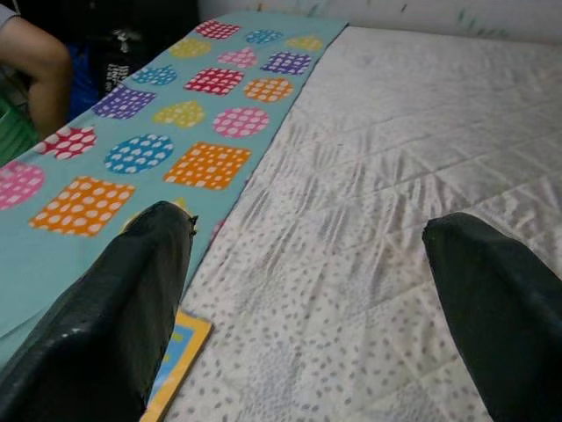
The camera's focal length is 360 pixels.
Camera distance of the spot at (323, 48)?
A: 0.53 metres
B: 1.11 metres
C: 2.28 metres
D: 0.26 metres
B
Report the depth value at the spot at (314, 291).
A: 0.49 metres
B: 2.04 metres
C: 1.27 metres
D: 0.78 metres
A
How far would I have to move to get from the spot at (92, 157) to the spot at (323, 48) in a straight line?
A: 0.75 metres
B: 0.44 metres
A
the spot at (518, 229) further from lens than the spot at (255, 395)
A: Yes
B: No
A
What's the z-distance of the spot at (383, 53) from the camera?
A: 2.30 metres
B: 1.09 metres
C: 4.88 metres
B
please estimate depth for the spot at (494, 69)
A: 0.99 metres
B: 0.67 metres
A
